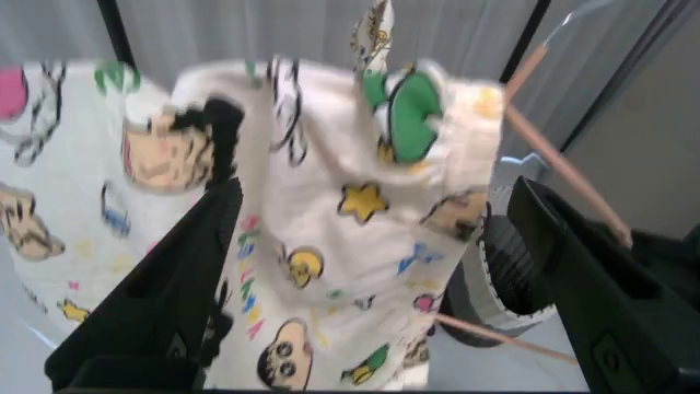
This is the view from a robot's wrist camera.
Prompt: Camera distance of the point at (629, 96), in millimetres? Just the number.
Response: 1472

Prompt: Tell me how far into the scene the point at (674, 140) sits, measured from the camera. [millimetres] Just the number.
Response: 1349

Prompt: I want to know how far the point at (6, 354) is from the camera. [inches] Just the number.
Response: 40.4

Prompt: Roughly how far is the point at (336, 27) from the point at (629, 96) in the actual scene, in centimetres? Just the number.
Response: 127.3

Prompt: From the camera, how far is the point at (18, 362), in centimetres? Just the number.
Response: 101.8

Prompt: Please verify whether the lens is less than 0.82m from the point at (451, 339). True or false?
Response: false

